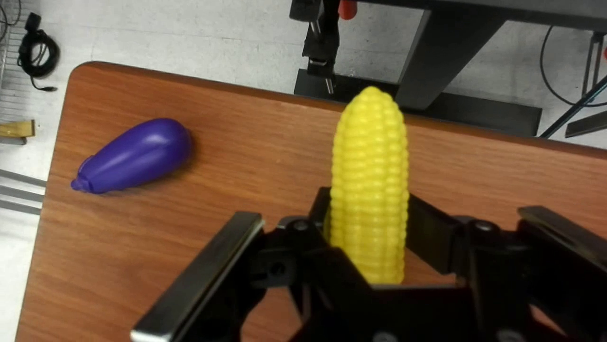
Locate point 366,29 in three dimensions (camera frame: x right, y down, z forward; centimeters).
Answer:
(17.6, -39.9, 97.9)

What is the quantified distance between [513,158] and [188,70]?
41.61 inches

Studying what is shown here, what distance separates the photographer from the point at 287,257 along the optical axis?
11.1cm

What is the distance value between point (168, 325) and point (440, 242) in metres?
0.086

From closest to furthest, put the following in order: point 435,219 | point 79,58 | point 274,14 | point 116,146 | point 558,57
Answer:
point 435,219 → point 116,146 → point 558,57 → point 274,14 → point 79,58

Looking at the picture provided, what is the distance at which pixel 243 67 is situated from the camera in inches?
41.40

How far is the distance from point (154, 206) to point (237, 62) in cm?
90.1

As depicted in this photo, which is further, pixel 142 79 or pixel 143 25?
pixel 143 25

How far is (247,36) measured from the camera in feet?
3.460

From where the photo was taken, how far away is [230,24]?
1066 millimetres

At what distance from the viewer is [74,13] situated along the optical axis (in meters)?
1.164

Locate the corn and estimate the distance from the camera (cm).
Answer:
(369, 185), 14.3 cm

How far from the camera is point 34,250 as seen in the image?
0.250 metres

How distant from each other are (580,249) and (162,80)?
0.240 metres

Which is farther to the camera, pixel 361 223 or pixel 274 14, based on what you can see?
pixel 274 14

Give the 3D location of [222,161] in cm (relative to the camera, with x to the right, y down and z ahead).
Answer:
(-5.3, -0.7, 22.7)

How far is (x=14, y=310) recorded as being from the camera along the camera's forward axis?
1200 millimetres

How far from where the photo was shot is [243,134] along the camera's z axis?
22.5cm
